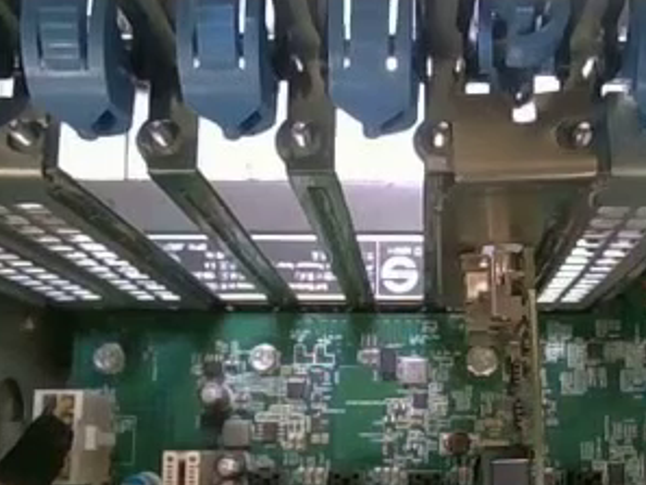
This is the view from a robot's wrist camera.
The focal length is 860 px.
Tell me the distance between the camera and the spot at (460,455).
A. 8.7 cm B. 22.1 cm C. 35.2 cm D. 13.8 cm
B
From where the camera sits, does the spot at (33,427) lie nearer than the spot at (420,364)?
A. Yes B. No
A
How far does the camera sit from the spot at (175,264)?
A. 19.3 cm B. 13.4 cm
A
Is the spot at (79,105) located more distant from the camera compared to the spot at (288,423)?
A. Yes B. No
B
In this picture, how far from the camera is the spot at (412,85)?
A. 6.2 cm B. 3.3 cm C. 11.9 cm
C
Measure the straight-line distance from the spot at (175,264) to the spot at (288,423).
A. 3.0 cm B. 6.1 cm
B
